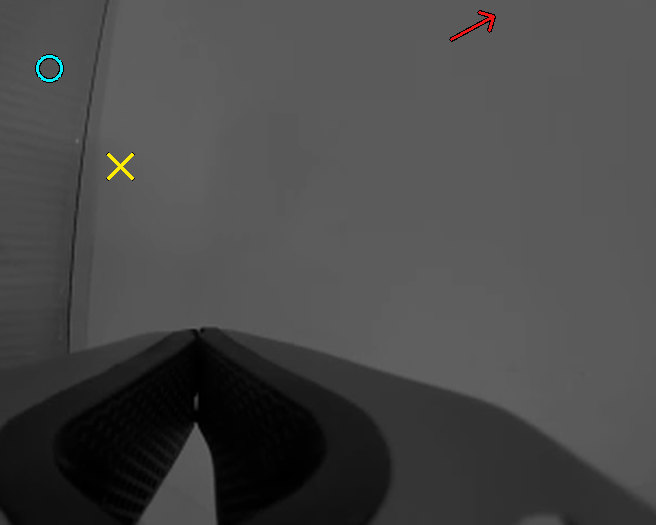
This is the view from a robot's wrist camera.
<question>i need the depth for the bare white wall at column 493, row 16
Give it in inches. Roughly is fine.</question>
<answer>18 in.</answer>
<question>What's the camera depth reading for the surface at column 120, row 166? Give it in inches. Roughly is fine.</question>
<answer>20 in.</answer>
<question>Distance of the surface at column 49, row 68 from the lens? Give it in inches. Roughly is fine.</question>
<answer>14 in.</answer>
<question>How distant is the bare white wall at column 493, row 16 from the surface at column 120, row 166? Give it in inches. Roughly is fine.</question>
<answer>28 in.</answer>
